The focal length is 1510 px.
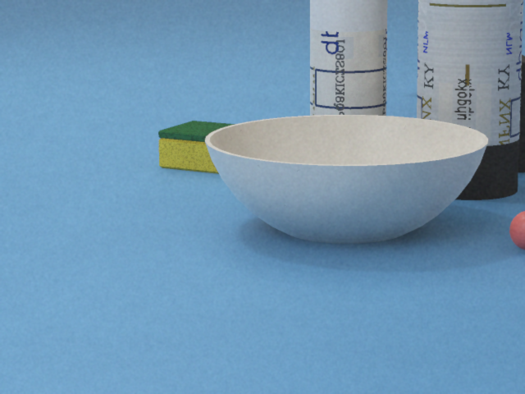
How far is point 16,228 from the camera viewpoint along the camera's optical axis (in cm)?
102.8

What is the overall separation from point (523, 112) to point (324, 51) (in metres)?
0.166

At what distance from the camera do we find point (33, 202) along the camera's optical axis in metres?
1.106

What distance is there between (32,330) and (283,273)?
0.173m

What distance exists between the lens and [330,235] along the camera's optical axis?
0.965 meters

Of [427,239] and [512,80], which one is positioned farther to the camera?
[512,80]

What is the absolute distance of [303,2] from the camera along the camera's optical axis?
2.633 meters

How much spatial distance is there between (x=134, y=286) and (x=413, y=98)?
743 millimetres

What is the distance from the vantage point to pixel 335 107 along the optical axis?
116.4 centimetres

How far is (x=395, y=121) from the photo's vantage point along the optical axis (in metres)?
1.086

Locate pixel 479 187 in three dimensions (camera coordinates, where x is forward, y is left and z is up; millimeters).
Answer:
(1099, -158, 7)

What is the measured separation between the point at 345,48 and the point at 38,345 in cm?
45.6

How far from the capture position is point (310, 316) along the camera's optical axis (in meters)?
0.824

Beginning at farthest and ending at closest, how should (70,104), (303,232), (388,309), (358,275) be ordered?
1. (70,104)
2. (303,232)
3. (358,275)
4. (388,309)

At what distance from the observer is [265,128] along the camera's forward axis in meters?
1.078

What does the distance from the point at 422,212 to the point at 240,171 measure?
118mm

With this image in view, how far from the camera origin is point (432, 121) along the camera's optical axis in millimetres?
1070

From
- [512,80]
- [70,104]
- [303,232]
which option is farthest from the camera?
[70,104]

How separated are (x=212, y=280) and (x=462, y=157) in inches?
7.03

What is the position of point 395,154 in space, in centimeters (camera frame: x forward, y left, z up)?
(108.1, -9.5, 3.0)

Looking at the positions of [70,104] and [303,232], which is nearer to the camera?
[303,232]

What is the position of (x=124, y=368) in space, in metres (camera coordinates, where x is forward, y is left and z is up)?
(0.742, 0.068, -0.084)

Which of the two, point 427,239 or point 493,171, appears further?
point 493,171
